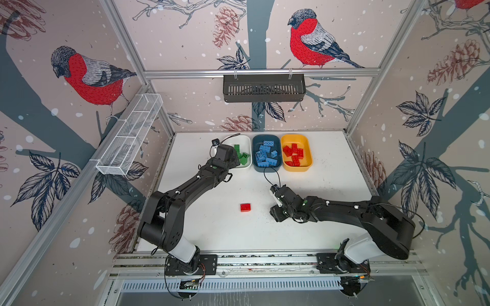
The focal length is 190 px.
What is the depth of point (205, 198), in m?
0.944
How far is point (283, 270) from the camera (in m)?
0.735
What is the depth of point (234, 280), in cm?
72.0
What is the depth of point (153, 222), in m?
0.469
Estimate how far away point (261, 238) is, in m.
0.829
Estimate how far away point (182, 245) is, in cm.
56.5
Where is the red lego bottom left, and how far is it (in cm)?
(245, 207), 89.3 cm
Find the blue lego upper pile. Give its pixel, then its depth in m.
(271, 143), 1.151 m
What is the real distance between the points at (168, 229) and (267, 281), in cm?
49.3
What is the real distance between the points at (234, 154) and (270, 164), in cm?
28.3
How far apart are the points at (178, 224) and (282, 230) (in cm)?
53.6
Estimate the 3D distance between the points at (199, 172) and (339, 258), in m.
0.588
